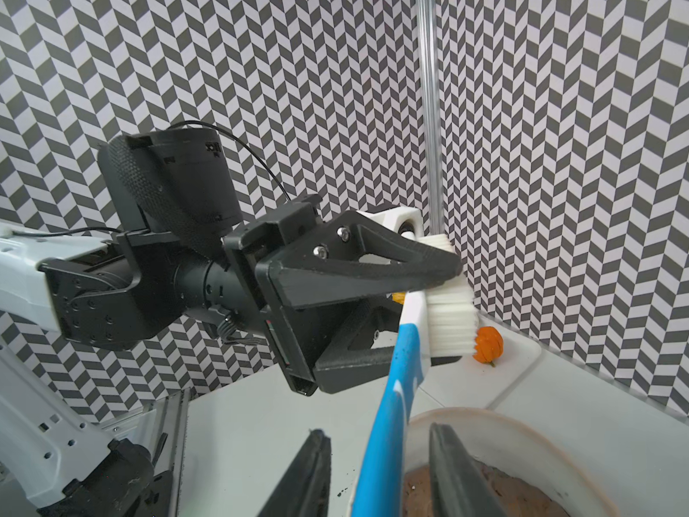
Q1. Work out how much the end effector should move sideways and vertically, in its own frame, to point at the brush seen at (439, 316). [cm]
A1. 2.5 centimeters to the right / 2.2 centimeters up.

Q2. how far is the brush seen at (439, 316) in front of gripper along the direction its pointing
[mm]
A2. 31 millimeters.

